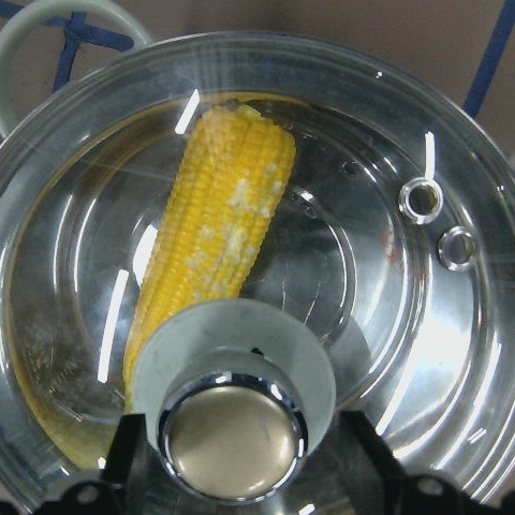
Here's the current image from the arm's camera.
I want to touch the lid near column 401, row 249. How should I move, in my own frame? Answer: right by 9.2 centimetres, then up by 5.0 centimetres, then forward by 11.0 centimetres
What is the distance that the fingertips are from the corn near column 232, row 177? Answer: 11.1 centimetres
